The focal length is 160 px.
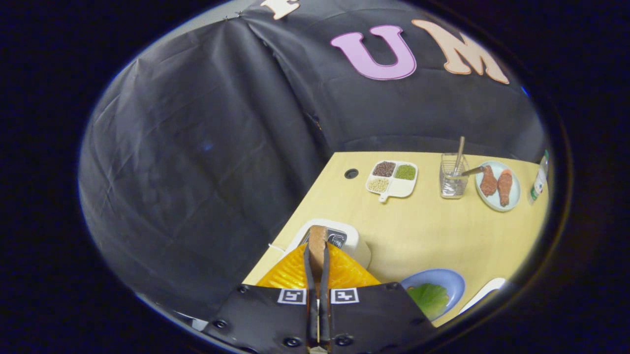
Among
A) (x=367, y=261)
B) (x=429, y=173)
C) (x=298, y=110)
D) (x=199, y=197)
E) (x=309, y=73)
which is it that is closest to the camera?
(x=367, y=261)

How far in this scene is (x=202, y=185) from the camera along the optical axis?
1.659 feet

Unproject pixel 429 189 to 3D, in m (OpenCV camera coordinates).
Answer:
(0.324, 0.019, 0.395)

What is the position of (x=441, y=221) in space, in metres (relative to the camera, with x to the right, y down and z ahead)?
(0.310, 0.111, 0.311)

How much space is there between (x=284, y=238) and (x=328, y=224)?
0.942ft

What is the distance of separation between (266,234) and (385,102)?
872 millimetres

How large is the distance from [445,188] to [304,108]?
29.41 inches

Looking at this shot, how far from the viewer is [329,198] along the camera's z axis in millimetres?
550

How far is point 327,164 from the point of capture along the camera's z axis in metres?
0.703

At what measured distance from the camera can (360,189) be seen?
521 mm

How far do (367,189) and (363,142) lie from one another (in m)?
0.396

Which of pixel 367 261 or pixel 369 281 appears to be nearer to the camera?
pixel 369 281

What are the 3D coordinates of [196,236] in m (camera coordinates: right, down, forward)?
(-0.500, 0.248, 0.484)

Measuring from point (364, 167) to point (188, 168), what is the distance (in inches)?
26.52

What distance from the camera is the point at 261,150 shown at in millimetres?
671

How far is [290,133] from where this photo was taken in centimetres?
74.6

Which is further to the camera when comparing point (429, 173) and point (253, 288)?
point (429, 173)

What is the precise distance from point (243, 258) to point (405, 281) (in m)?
0.691

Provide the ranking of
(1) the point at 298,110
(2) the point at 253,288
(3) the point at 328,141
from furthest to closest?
(3) the point at 328,141 > (1) the point at 298,110 > (2) the point at 253,288

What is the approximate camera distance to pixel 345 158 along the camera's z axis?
684 millimetres

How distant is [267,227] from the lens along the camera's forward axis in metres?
0.722

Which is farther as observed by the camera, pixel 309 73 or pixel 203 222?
pixel 309 73

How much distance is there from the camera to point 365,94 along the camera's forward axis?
0.563 metres
